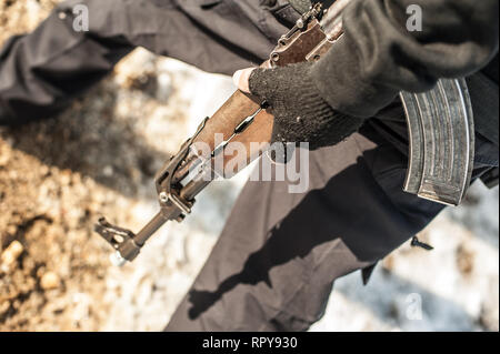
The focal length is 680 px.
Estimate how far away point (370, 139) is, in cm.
85.0
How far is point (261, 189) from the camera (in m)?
0.99
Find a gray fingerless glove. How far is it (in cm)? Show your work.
Pixel: (300, 108)
Opposite edges: (253, 71), (341, 140)
Size in pixels = sqrt((341 - 253)**2 + (140 - 71)**2) = 112 px
Real size ~ 11.5 cm
Distance from the camera = focal length * real size / size in pixels = 680 * 11.5 / 112 = 69.8 cm
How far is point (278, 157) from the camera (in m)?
0.78
